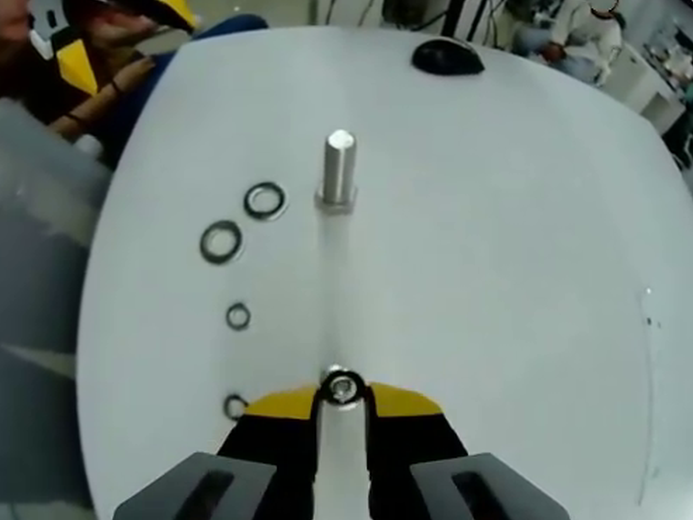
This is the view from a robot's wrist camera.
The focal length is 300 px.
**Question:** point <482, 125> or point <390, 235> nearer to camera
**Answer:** point <390, 235>

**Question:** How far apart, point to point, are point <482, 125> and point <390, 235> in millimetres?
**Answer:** Around 189 millimeters, point to point.

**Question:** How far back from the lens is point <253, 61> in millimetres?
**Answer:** Looks like 306 millimeters.

